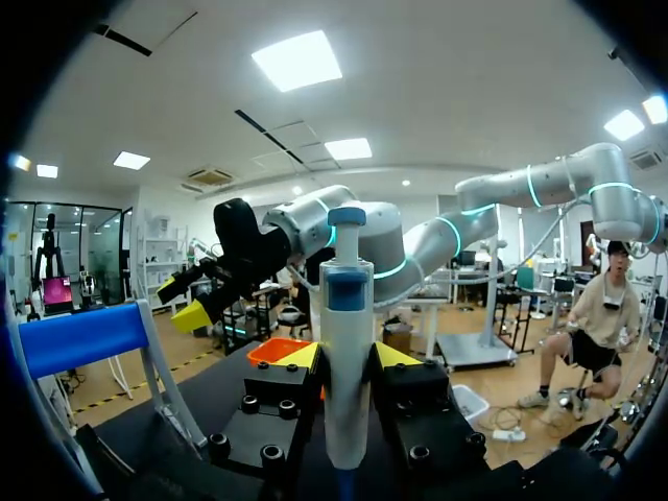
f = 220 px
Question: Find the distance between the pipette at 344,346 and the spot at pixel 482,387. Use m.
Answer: 1.98m

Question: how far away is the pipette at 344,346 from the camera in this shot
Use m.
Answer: 0.09m

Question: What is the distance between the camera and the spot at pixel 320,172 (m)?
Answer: 3.84m

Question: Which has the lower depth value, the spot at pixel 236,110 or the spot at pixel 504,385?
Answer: The spot at pixel 504,385

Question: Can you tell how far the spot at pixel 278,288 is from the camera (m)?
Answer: 2.40m

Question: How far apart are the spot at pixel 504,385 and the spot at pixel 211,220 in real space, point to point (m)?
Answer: 6.39m

